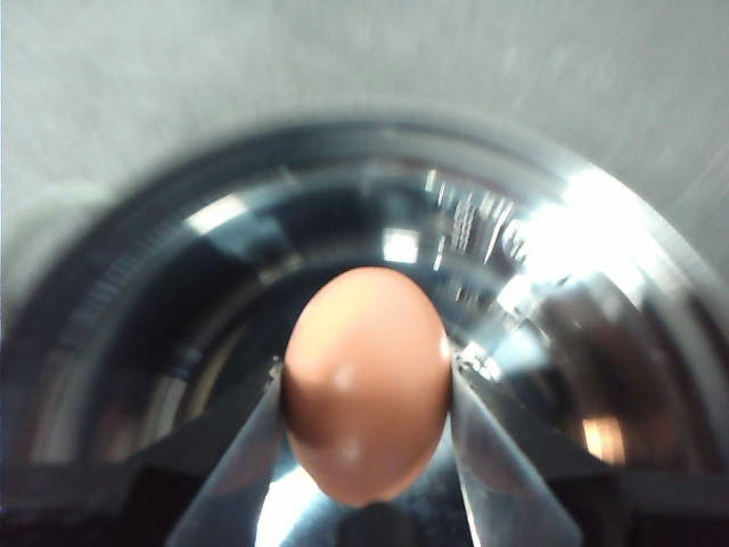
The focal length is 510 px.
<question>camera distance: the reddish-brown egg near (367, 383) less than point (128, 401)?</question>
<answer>Yes.</answer>
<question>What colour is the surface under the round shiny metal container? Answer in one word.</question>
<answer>Grey</answer>
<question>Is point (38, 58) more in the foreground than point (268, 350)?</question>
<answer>No.</answer>
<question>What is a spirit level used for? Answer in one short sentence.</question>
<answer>A spirit level is used to check whether a surface is perfectly horizontal or vertical.</answer>
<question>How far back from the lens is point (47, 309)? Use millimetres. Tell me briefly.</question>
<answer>The camera is separated from point (47, 309) by 167mm.</answer>
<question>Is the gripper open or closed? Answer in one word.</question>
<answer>Closed</answer>
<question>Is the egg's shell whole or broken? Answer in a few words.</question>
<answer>Whole, with no visible cracks</answer>
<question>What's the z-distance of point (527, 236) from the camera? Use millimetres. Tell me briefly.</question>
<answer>Point (527, 236) appears at a camera distance of 168mm.</answer>
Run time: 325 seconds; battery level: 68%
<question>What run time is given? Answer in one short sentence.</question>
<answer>The run time is 325 seconds.</answer>
